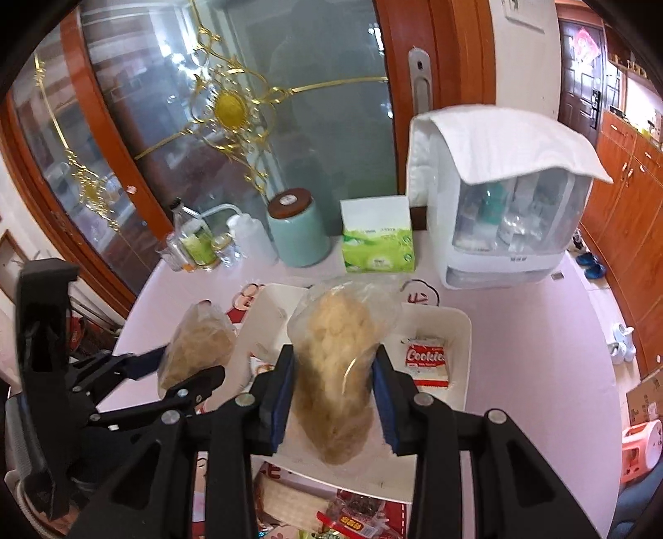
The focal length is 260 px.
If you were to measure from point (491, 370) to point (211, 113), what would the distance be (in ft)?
2.127

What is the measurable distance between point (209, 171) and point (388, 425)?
0.564 metres

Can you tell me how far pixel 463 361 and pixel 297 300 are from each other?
25.3 centimetres

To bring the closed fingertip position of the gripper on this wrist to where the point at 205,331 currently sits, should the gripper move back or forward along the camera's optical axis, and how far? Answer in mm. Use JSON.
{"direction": "forward", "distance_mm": 49}

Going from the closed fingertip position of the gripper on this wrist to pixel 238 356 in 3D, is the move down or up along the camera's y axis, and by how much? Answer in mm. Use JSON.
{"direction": "down", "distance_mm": 65}

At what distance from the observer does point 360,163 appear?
1.474 feet

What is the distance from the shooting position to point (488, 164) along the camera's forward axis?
20.9 cm

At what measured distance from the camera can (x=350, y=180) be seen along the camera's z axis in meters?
0.482

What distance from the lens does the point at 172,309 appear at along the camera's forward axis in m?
0.512

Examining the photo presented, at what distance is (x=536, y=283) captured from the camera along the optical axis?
1.219 feet

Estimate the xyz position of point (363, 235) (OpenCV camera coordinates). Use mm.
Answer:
(54, -88, 435)

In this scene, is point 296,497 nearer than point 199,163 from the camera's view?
Yes

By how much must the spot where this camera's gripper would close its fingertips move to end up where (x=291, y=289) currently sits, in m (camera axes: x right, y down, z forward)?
(-0.061, -0.031, 0.242)

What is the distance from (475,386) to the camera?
0.990ft

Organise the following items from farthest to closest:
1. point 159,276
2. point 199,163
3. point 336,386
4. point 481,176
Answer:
point 159,276
point 199,163
point 481,176
point 336,386

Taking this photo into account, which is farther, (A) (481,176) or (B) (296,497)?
(B) (296,497)

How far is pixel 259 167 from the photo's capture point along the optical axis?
46.1cm

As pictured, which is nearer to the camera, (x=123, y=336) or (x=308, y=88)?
(x=308, y=88)

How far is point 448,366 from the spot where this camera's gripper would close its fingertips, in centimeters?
25.2

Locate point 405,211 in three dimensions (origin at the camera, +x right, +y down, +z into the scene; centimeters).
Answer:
(12.7, -12.9, 41.6)

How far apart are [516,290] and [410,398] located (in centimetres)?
43.1

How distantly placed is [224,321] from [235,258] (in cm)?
40.5

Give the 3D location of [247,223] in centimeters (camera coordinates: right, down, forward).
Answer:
(-16.1, -11.7, 45.3)

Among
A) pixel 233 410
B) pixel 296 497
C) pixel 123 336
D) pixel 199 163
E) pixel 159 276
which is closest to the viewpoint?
pixel 233 410

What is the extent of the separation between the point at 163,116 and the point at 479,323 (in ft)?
2.348

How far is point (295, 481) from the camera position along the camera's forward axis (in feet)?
0.877

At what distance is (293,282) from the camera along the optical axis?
490mm
